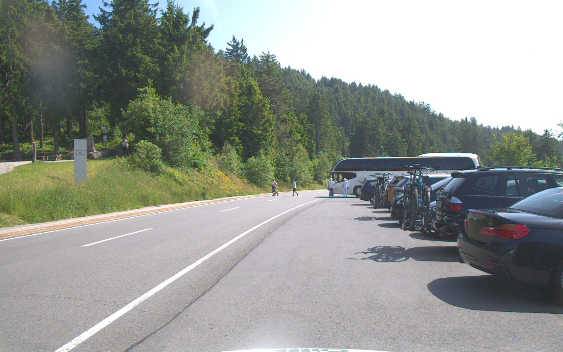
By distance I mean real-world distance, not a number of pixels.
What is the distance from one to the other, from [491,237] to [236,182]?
161 ft

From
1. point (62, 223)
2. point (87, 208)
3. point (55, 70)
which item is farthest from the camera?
point (55, 70)

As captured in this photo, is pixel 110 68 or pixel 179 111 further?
pixel 110 68

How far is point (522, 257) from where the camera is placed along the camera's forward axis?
5680 millimetres

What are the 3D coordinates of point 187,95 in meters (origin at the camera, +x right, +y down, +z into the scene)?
(-10.29, -7.74, 49.62)

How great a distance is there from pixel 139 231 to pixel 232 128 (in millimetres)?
52869

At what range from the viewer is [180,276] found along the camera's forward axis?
24.2 ft

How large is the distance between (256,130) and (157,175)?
36521 mm

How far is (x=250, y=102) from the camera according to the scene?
7181cm

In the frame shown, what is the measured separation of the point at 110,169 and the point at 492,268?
3069 centimetres

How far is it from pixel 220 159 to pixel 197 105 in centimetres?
764

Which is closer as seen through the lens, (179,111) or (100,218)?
(100,218)

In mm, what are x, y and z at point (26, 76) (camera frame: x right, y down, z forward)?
(-32092, -11436, 58617)

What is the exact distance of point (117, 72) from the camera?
52.8 m

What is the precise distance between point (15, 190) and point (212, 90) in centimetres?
4254

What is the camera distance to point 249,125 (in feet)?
234

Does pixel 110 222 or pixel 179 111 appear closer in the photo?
pixel 110 222

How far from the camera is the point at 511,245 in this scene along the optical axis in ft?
18.5

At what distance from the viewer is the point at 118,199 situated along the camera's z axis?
2679cm

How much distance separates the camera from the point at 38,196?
19.9 metres

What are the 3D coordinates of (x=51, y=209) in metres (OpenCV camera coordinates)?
(-10.06, 1.49, 20.27)

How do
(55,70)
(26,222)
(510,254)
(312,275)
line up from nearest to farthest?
(510,254) → (312,275) → (26,222) → (55,70)

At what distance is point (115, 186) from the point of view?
2856cm
